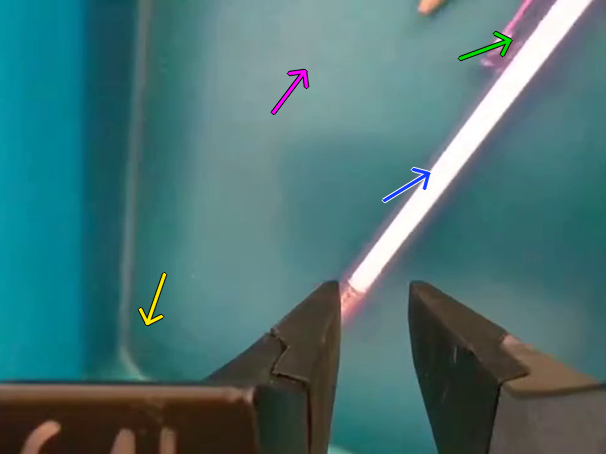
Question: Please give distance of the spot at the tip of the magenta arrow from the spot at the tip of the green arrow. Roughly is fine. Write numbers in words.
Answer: Fifty-two millimetres.

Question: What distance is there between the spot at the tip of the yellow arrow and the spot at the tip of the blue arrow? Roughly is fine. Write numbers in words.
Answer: One hundred twenty millimetres.

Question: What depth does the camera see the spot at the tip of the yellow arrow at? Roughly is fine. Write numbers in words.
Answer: One hundred sixty-four millimetres.

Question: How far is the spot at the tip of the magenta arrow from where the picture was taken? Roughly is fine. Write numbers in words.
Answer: One hundred eleven millimetres.

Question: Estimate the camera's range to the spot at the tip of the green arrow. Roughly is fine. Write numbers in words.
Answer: Ninety-five millimetres.

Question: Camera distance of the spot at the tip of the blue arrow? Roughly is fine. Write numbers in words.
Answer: One hundred eleven millimetres.

